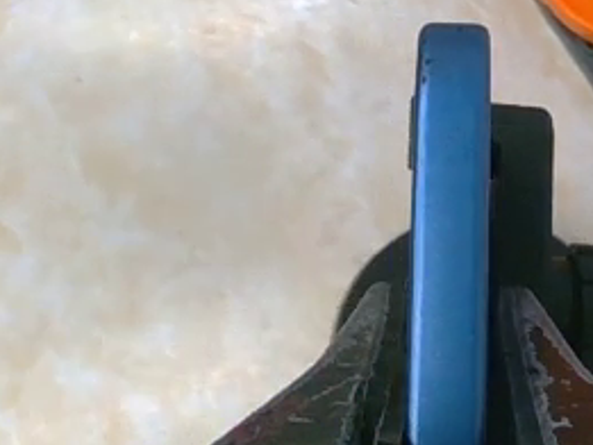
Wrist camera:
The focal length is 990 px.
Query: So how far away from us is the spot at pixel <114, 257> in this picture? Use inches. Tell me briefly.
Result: Close to 16.9 in.
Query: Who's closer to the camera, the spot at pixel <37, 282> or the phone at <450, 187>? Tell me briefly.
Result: The phone at <450, 187> is closest.
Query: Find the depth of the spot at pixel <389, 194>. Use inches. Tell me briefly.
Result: I'd say 16.1 in.
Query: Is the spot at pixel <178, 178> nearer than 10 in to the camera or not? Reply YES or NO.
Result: NO.
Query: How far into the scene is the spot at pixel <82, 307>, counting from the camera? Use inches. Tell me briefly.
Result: Looks like 16.9 in.
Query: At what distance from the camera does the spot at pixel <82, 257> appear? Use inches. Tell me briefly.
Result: Approximately 17.1 in.
